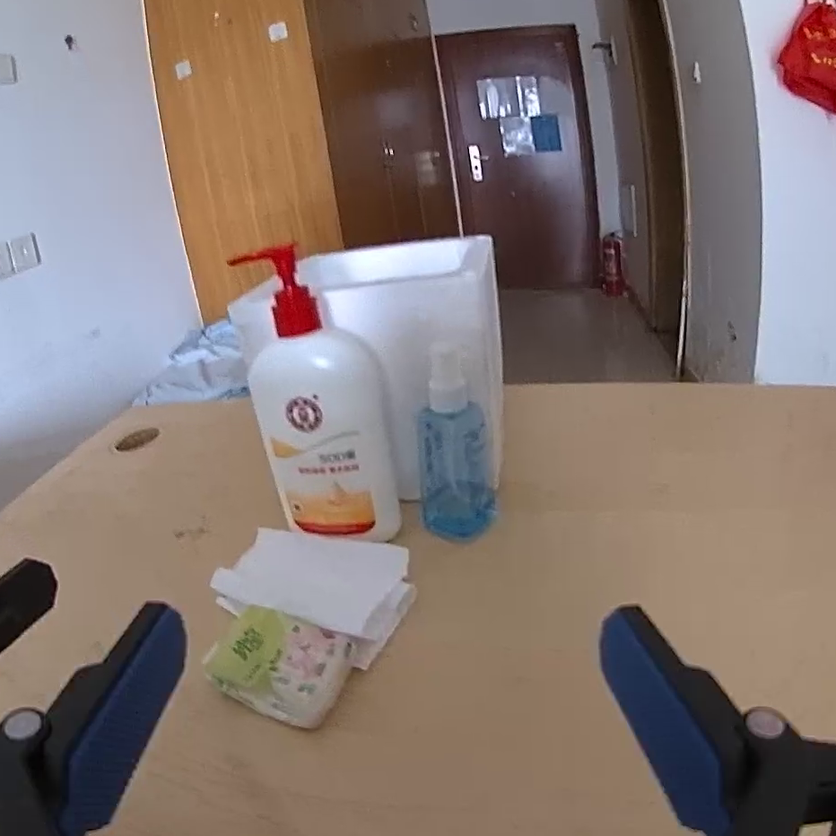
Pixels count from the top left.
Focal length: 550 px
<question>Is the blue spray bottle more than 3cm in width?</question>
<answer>Yes.</answer>
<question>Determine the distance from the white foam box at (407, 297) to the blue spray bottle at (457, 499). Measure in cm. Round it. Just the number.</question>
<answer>13</answer>
